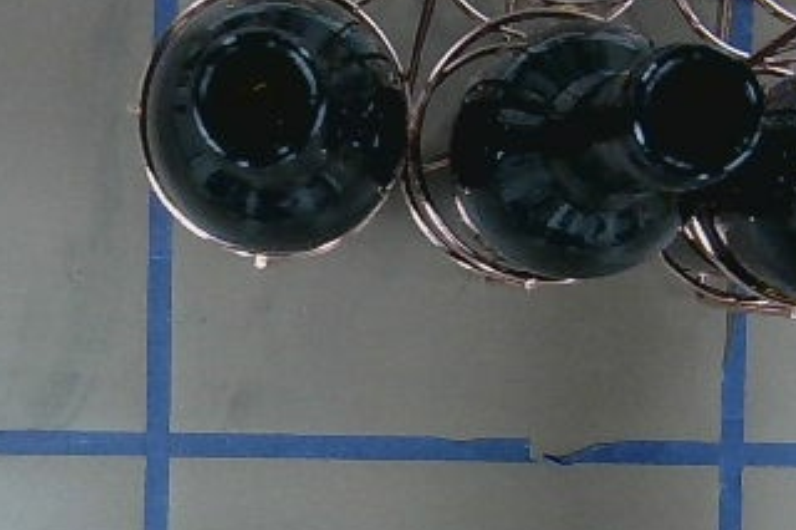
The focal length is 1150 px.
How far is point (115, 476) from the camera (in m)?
0.474
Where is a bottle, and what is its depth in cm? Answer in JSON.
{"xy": [299, 63], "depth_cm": 22.5}
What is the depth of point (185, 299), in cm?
47.3
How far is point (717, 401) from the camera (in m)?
0.479
